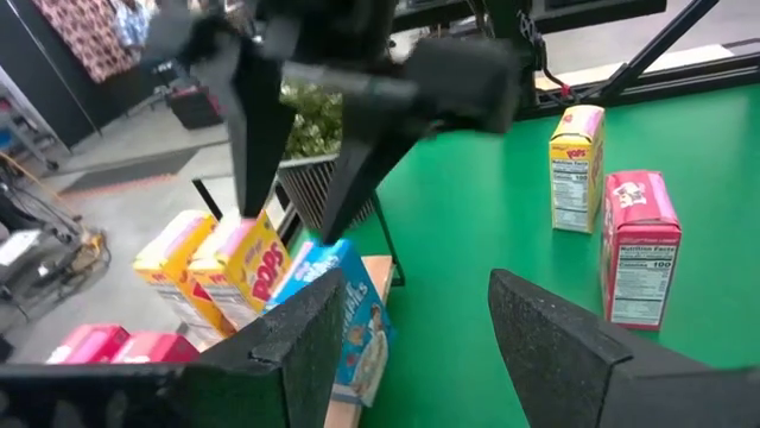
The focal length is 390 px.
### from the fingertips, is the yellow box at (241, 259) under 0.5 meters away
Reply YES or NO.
YES

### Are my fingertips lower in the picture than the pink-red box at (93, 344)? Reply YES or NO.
NO

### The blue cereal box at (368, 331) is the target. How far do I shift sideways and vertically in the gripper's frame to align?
left 0.022 meters, then down 0.133 meters

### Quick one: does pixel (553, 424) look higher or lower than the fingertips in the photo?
lower

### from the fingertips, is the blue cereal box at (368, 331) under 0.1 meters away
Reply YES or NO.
NO

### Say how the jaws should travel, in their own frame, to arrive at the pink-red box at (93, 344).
left 0.216 meters, then down 0.120 meters, then forward 0.125 meters

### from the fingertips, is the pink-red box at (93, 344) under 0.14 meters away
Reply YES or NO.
NO

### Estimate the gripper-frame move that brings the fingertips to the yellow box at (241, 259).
left 0.130 meters, then down 0.089 meters, then forward 0.195 meters

